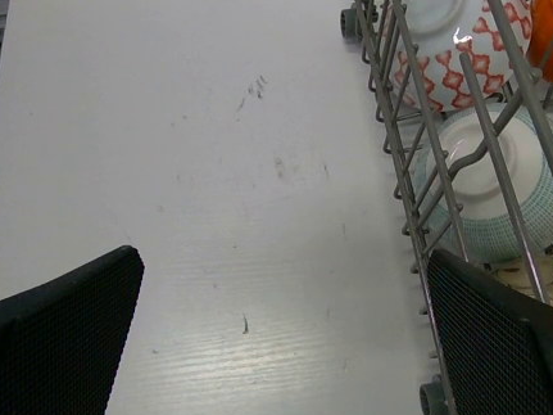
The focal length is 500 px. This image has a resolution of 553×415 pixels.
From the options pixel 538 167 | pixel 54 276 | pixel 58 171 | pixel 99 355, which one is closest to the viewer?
pixel 99 355

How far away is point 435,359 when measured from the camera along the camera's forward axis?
0.36 meters

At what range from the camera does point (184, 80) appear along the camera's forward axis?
470 millimetres

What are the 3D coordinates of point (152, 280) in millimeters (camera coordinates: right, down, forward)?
(-97, 57, 400)

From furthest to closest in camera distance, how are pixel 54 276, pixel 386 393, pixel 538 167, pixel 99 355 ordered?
pixel 54 276 → pixel 386 393 → pixel 538 167 → pixel 99 355

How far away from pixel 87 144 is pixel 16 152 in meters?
0.07

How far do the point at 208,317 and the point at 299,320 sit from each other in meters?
0.07

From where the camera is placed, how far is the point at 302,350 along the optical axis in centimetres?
37.2

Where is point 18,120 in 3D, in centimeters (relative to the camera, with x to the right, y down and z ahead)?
(-23.5, -8.0, 46.7)

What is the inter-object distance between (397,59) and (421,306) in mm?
186

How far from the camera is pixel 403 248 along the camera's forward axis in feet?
1.29

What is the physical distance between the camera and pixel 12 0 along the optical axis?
52.4 centimetres

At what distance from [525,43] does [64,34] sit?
0.42 metres

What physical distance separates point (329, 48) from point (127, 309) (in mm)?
386

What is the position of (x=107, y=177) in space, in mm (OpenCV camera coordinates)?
(-145, -26, 437)

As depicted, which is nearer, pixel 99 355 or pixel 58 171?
pixel 99 355

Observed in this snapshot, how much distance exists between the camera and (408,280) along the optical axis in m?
0.39

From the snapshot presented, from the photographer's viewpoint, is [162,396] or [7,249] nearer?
[162,396]

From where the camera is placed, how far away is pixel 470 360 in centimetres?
11.2

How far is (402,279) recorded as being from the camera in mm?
385

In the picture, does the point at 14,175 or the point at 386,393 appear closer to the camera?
the point at 386,393

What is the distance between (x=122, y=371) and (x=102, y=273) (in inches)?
11.10

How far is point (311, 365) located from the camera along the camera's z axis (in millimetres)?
367
